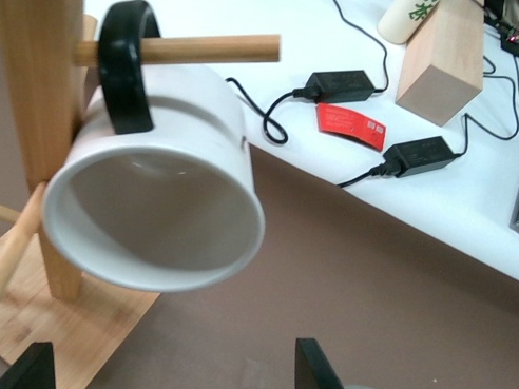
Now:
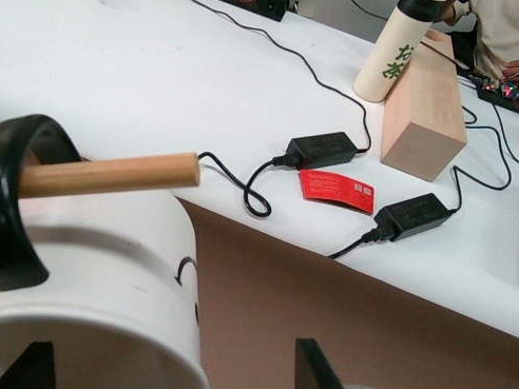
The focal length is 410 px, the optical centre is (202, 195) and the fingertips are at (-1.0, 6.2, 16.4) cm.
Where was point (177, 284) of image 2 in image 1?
[242, 152]
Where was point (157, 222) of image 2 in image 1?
[224, 103]
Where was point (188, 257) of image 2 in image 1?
[246, 136]
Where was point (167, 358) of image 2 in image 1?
[240, 198]
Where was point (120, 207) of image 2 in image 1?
[197, 86]
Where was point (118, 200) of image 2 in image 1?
[196, 82]
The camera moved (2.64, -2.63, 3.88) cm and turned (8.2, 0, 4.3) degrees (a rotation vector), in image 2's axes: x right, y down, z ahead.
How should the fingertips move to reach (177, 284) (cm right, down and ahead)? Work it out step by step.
Match in image 1: (242, 152)
Lens distortion: small
Without the rotation = (242, 152) rotated by (-8.2, 0, -4.3) degrees = (241, 208)
Shift in y = 208 - 284 = -76 px
Pixels from centre = 208 - 195 = 13 px
Depth = (focal length * move down - pixels from centre * move ahead) / shift = (410 * (-2.63) - 13 * 3.88) / (-76) = (-1078.3 - 50.44) / (-76) = -1128.74 / (-76) = 14.9 cm
Right of the camera = (x - centre x) * depth / focal length = (177 - 202) * 14.9 / 410 = -0.9 cm
Down from the camera = (y - centre y) * depth / focal length = (284 - 195) * 14.9 / 410 = 3.2 cm
Offset = (right, down, depth) - fingertips = (-0.9, 3.2, 14.9) - (-1.0, 6.2, 16.4) = (0.1, -3.0, -1.5) cm
If I closed now, would that point be between the fingertips? no
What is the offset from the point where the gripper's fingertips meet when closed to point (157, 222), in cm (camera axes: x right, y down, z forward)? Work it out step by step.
Match in image 1: (224, 103)
Lens distortion: small
Without the rotation = (224, 103) rotated by (-8.2, 0, -4.3) degrees = (219, 162)
Shift in x = 219 - 157 = 62 px
Pixels from centre = 219 - 202 = 17 px
Depth = (focal length * move right - pixels from centre * move ahead) / shift = (410 * 2.64 - 17 * 3.88) / 62 = (1082.4 - 65.96) / 62 = 1016.44 / 62 = 16.4 cm
Right of the camera = (x - centre x) * depth / focal length = (157 - 202) * 16.4 / 410 = -1.8 cm
Down from the camera = (y - centre y) * depth / focal length = (222 - 195) * 16.4 / 410 = 1.1 cm
Offset = (right, down, depth) - fingertips = (-1.8, 1.1, 16.4) - (-1.0, 6.2, 16.4) = (-0.8, -5.1, 0.0) cm
If I closed now, would that point be between the fingertips? no
